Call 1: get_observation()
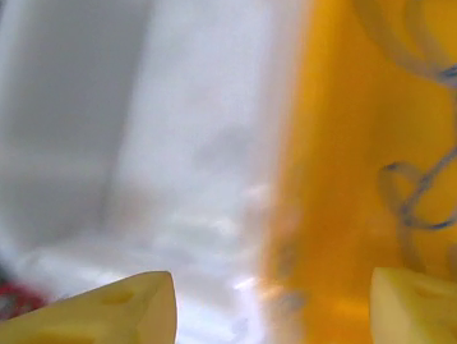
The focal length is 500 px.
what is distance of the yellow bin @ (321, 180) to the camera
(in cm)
14.0
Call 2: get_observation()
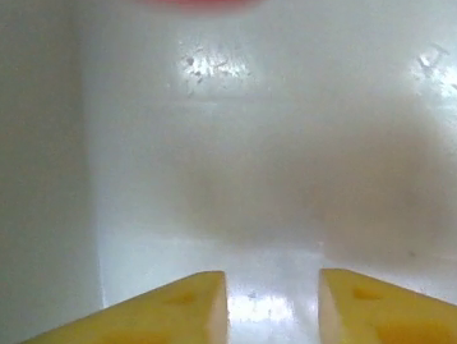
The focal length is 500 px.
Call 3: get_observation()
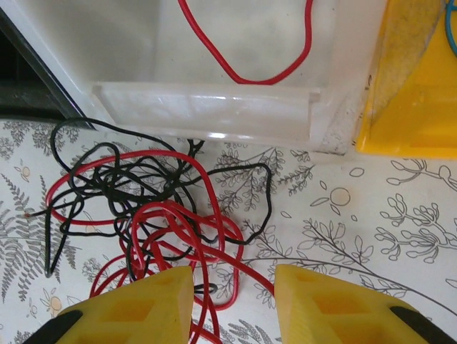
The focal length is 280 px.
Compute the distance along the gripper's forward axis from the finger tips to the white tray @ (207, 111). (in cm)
4.2
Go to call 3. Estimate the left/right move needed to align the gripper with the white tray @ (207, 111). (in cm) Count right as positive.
-1.0
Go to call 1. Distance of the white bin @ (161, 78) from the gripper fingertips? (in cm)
17.0
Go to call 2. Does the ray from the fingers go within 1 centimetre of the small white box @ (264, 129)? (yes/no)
No.
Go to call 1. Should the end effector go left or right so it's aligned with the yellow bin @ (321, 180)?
right
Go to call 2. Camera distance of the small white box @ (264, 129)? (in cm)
9.8
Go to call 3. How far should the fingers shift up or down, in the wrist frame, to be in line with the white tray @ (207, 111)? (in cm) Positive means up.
4.6
